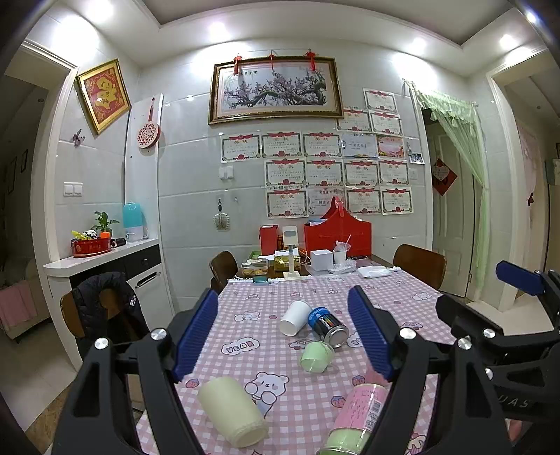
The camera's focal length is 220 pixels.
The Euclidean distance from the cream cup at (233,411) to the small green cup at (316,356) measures 0.195 meters.
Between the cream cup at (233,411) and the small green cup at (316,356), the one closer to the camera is the cream cup.
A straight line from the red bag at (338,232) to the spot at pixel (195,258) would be 1.016 meters long.
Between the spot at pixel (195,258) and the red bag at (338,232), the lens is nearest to the red bag at (338,232).
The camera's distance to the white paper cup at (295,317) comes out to 0.519 meters.
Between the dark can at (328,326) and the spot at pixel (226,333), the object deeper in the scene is the spot at pixel (226,333).
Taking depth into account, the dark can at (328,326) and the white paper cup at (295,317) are 0.102 meters apart.
